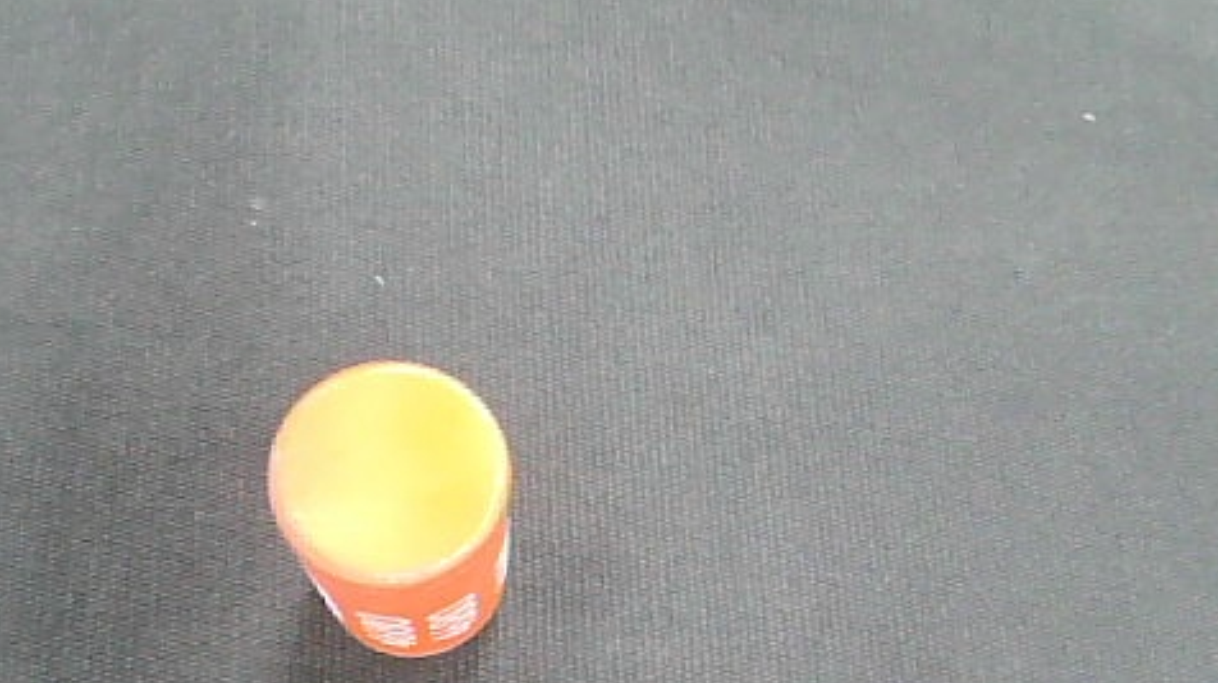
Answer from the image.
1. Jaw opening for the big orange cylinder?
44 mm
